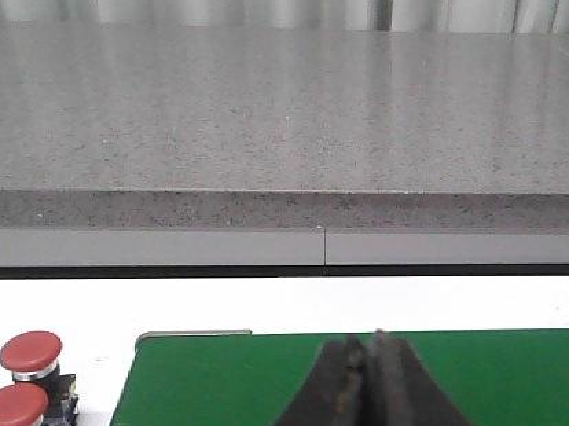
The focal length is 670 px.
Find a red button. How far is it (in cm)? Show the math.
Position in the image: (35, 349)
Edges: (0, 352), (59, 352)
Apparent span = 59 − 0 = 59 px
True span ≈ 3.7 cm
Distance from the camera = focal length × true span ÷ apparent span = 670 × 3.7 ÷ 59 = 42.0 cm
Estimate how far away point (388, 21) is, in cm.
117.3
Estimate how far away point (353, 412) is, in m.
0.091
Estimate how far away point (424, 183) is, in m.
0.632
